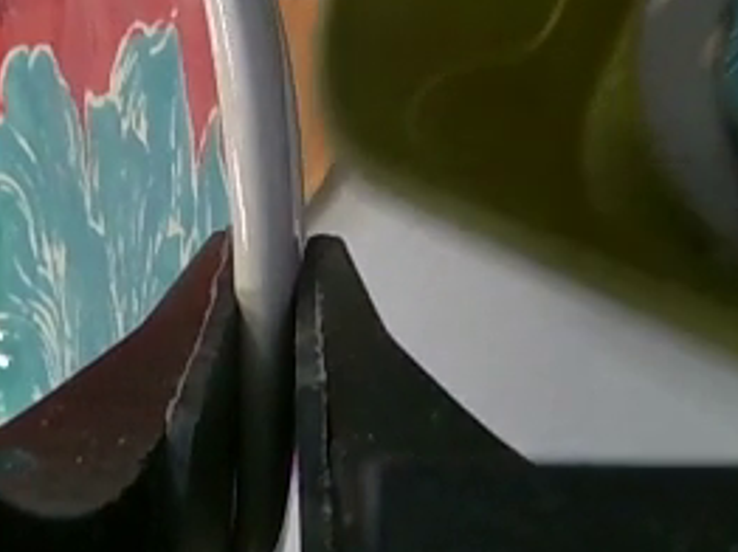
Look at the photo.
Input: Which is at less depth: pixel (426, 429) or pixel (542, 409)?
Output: Pixel (426, 429)
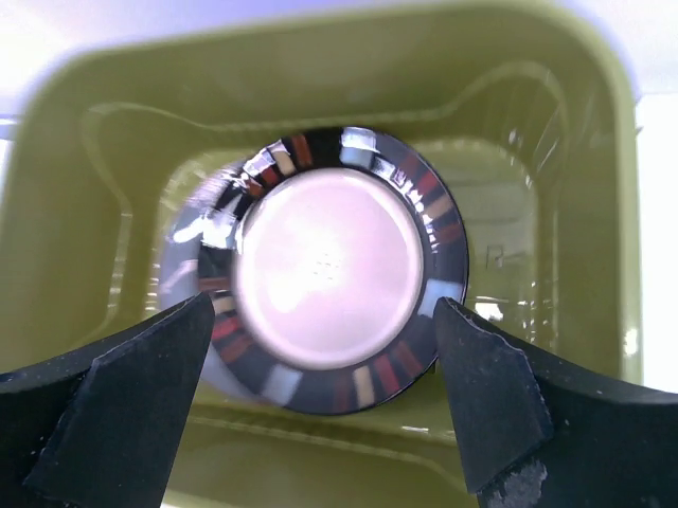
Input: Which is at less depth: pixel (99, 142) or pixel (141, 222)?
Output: Pixel (99, 142)
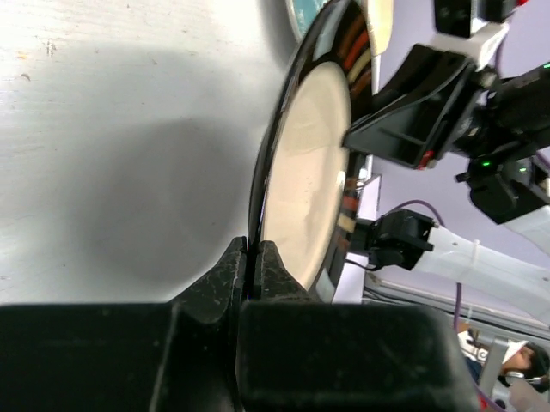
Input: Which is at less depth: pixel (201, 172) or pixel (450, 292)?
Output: Pixel (201, 172)
